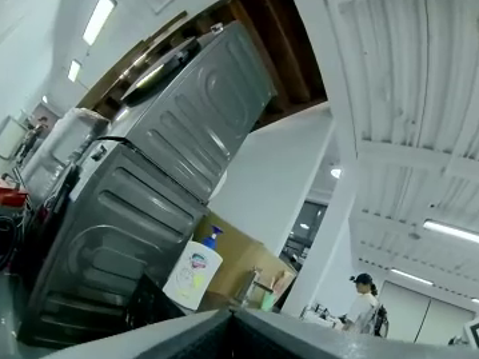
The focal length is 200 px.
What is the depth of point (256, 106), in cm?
103.5
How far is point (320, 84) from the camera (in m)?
1.776
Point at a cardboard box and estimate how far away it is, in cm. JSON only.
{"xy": [240, 252], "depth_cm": 98.3}
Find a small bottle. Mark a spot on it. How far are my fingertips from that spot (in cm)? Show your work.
Where the fingertips would meet: at (244, 301), depth ≈ 11.0 cm
Small bottle: at (199, 262), depth ≈ 44.9 cm
Forward = object depth − fingertip depth = 44.9 − 11.0 = 33.9 cm
Right of the fingertips ≈ -8.0 cm
Down from the fingertips ≈ 6.9 cm
Distance = √(forward² + right² + down²) = √(33.9² + (-8.0)² + 6.9²) = 35.5 cm
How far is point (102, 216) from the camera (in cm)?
62.6
